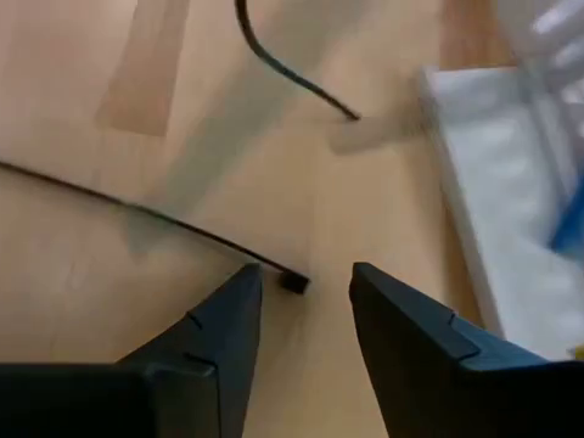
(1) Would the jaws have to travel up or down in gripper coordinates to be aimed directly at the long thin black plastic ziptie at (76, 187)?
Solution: up
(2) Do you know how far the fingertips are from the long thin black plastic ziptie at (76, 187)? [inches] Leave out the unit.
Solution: 2.9
